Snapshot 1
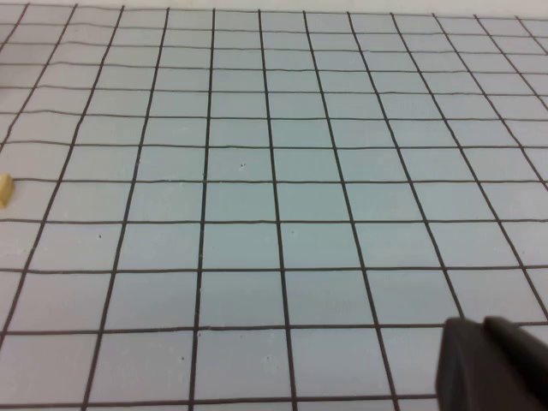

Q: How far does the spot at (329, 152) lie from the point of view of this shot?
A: That's 16.3 inches.
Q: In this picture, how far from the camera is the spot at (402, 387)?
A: The camera is 10.9 inches from the spot at (402, 387).
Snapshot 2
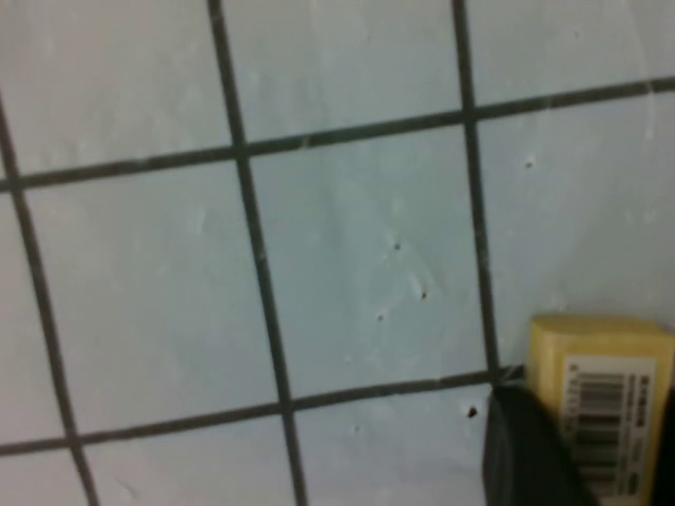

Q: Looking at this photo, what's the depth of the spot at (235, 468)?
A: Roughly 5.7 inches from the viewpoint.
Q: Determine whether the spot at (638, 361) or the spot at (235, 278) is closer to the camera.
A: Should be the spot at (638, 361).
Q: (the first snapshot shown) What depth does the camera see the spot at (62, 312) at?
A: Looks like 11.6 inches.
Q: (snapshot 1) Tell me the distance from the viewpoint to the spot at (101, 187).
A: Maybe 14.5 inches.
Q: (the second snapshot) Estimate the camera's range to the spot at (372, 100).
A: The spot at (372, 100) sits about 5.0 inches away.
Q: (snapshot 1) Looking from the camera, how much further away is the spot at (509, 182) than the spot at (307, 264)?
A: The spot at (509, 182) is farther by 2.8 inches.
